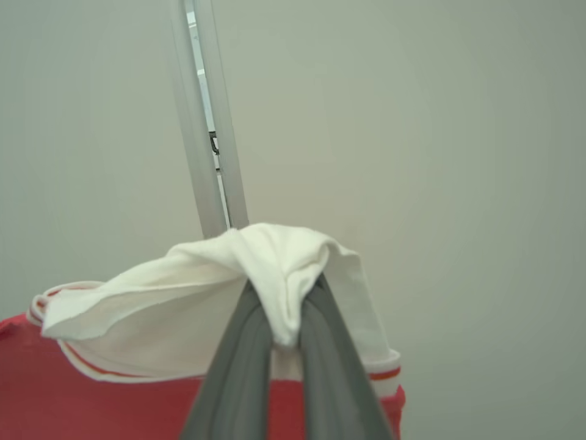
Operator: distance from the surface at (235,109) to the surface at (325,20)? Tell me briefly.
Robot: The distance separating the surface at (235,109) and the surface at (325,20) is roughly 16.6cm.
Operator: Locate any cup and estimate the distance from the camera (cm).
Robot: No cup in view, so I can't say.
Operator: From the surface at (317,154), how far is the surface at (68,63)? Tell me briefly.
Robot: Taking depth into account, the surface at (317,154) and the surface at (68,63) are 42.4cm apart.
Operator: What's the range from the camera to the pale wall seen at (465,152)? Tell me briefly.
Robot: From the lens, the pale wall seen at (465,152) is about 40.0cm away.
